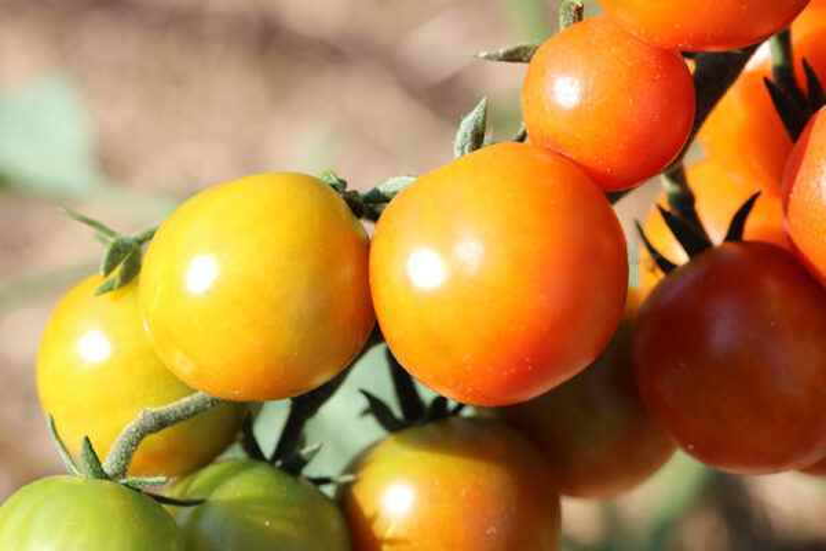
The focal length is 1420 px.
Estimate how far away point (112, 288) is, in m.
0.170
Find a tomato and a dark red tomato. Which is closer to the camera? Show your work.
Tomato: pixel (497, 276), depth ≈ 14.2 cm
Dark red tomato: pixel (595, 424), depth ≈ 18.3 cm
Compare the depths: 14.2 < 18.3
Closer: tomato
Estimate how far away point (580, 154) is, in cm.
14.8
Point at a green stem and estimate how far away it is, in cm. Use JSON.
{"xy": [152, 427], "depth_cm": 16.0}
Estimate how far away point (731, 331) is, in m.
0.166
